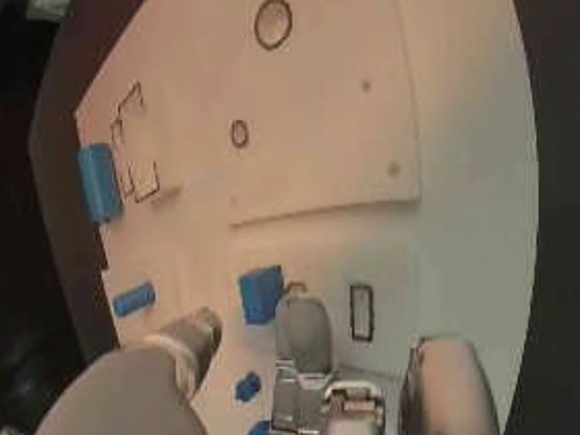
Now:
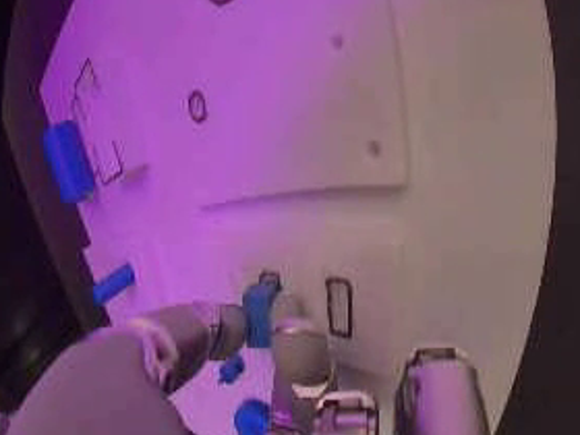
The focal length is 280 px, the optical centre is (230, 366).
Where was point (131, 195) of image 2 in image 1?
[161, 215]
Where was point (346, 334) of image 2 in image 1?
[367, 338]
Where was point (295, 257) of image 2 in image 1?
[319, 269]
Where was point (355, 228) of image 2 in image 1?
[374, 240]
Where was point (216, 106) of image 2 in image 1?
[258, 134]
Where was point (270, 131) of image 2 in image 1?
[304, 156]
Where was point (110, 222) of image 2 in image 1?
[135, 243]
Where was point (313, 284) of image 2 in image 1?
[334, 292]
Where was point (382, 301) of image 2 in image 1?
[398, 304]
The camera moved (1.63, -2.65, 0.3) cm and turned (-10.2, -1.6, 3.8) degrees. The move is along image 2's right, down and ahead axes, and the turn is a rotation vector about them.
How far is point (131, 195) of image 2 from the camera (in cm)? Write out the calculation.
Same point in image 1: (161, 215)
Lens distortion: too large to triangulate
Estimated depth ≈ 19.1 cm
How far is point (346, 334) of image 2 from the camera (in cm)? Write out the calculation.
Same point in image 1: (367, 338)
Lens distortion: too large to triangulate
Estimated depth ≈ 11.9 cm
